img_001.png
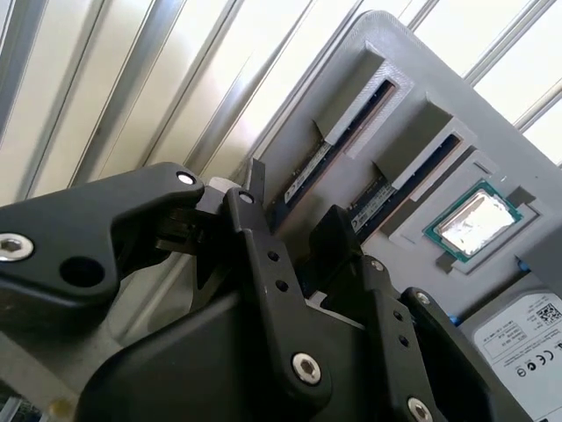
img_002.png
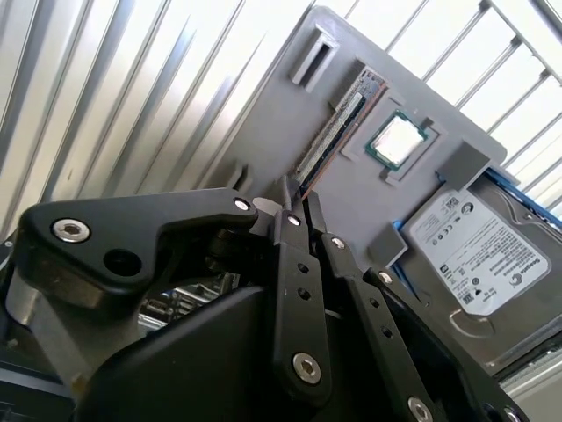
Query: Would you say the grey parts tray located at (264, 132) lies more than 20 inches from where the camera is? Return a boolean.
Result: false
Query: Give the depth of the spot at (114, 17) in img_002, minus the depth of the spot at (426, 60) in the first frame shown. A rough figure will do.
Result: 3 inches
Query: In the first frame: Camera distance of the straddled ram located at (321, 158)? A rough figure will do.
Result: 6 inches
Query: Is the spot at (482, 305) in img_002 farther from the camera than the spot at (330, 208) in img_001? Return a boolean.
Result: true
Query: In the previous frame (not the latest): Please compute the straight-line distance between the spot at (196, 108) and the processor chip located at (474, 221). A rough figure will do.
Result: 6 inches
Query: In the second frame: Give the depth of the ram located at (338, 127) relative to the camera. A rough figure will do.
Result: 5 inches
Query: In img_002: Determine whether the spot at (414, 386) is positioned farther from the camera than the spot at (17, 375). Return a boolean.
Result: false
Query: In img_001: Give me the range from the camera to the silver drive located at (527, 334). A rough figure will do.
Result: 7 inches
